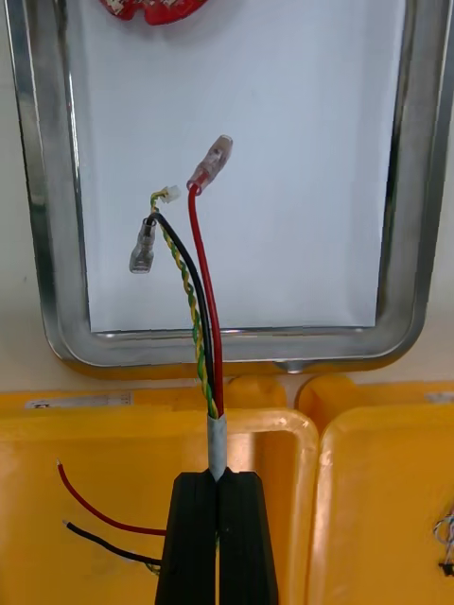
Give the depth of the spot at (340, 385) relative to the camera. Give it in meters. 0.290 m.
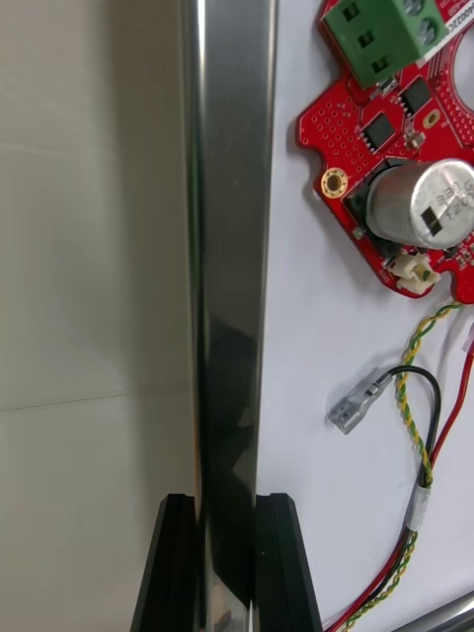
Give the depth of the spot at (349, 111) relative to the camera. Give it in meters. 0.106 m.
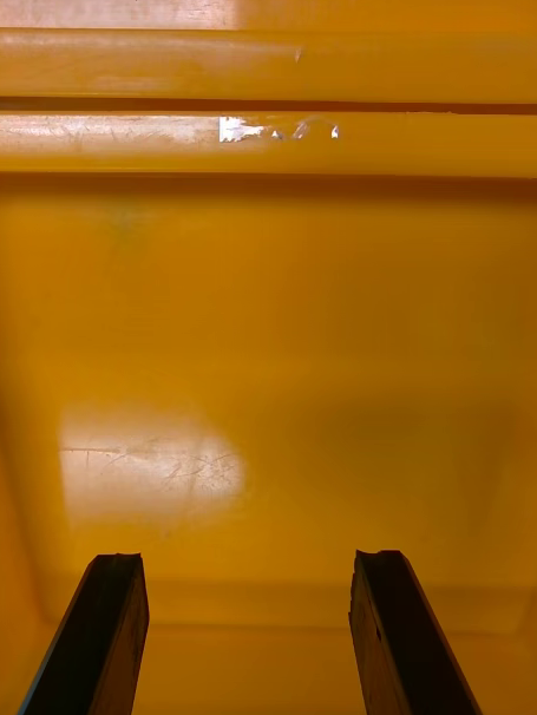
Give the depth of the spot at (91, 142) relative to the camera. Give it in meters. 0.119 m.
